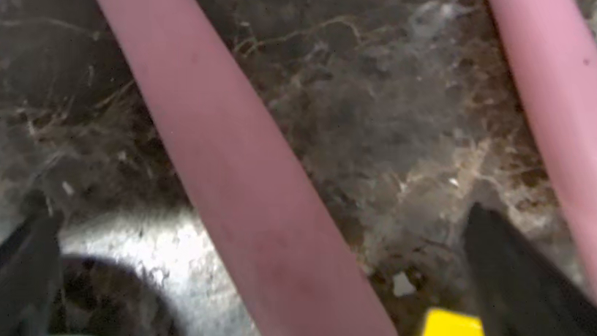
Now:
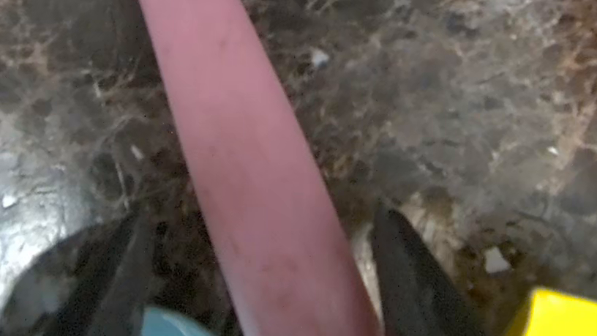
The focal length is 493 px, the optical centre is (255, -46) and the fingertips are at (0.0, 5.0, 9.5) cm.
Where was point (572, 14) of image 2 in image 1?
[470, 58]
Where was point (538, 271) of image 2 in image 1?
[441, 294]
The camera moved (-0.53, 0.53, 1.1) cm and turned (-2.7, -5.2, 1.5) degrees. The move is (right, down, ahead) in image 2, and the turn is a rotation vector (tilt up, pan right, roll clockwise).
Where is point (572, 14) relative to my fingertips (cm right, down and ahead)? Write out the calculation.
Match in image 1: (470, 58)
Lens distortion: small
Corrected for the turn = (470, 58) rotated by (2.7, 5.2, -1.5) degrees = (526, 32)
Shift in x = 526 − 572 = -46 px
Pixels from centre = 526 − 255 = 271 px
Depth = (focal length × move right − pixels from centre × move ahead) / shift = (493 × (-0.53) − 271 × 1.1) / (-46) = (-261.29 − 298.1) / (-46) = -559.39 / (-46) = 12.2 cm
Right of the camera = (x − centre x) × depth / focal length = (572 − 255) × 12.2 / 493 = 7.8 cm
Down from the camera = (y − centre y) × depth / focal length = (14 − (-46)) × 12.2 / 493 = 1.5 cm
From the fingertips = (right, down, depth) − fingertips = (7.8, 1.5, 12.2) − (0.0, 5.0, 9.5) = (7.8, -3.5, 2.7) cm
Between the fingers? no
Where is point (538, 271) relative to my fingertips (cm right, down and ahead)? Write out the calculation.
Match in image 1: (441, 294)
Lens distortion: small
Corrected for the turn = (441, 294) rotated by (2.7, 5.2, -1.5) degrees = (496, 268)
Shift in x = 496 − 538 = -42 px
Pixels from centre = 496 − 255 = 241 px
Depth = (focal length × move right − pixels from centre × move ahead) / shift = (493 × (-0.53) − 241 × 1.1) / (-42) = (-261.29 − 265.1) / (-42) = -526.39 / (-42) = 12.5 cm
Right of the camera ≈ 7.2 cm
Down from the camera ≈ 7.6 cm
From the fingertips = (right, down, depth) − fingertips = (7.2, 7.6, 12.5) − (0.0, 5.0, 9.5) = (7.2, 2.6, 3.0) cm
Between the fingers? no
